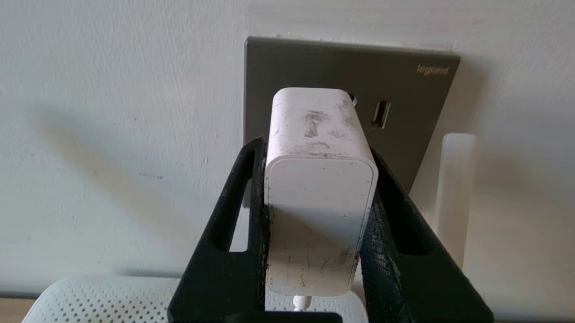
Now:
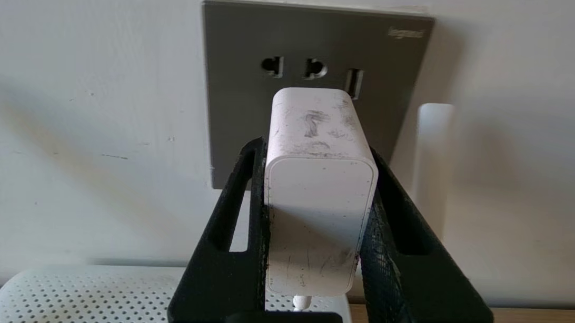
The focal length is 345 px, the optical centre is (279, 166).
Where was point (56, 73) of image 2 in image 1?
[103, 101]
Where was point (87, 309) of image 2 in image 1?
[120, 319]
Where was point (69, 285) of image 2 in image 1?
[102, 296]
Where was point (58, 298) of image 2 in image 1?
[93, 308]
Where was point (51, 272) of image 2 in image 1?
[85, 283]
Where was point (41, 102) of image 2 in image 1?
[87, 126]
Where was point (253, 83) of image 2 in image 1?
hidden
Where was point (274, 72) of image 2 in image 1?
hidden
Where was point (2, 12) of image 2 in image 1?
[59, 47]
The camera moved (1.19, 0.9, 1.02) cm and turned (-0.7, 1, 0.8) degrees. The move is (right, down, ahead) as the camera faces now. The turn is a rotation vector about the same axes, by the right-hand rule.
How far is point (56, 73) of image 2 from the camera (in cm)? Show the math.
Match in image 1: (103, 101)
Lens distortion: small
With the camera's turn undone = (103, 101) rotated by (0.7, -1, -0.8) degrees = (94, 99)
Parallax in x = 94 - 56 = 38 px
Pixels from centre = 94 - 279 = -185 px
Depth = (focal length * move right - pixels from centre * move ahead) / parallax = (345 * 1.19 - (-185) * 1.02) / 38 = (410.55 - (-188.7)) / 38 = 599.25 / 38 = 15.8 cm
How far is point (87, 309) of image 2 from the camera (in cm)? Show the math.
Match in image 1: (120, 319)
Lens distortion: small
With the camera's turn undone = (120, 319) rotated by (0.7, -1, -0.8) degrees = (116, 317)
Parallax in x = 116 - 87 = 29 px
Pixels from centre = 116 - 279 = -163 px
Depth = (focal length * move right - pixels from centre * move ahead) / parallax = (345 * 1.19 - (-163) * 1.02) / 29 = (410.55 - (-166.26)) / 29 = 576.81 / 29 = 19.9 cm
